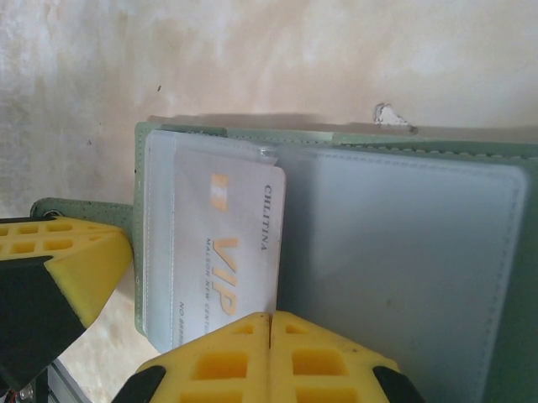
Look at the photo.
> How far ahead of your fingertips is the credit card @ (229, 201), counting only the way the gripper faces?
2.2 cm
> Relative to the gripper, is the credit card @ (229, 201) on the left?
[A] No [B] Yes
B
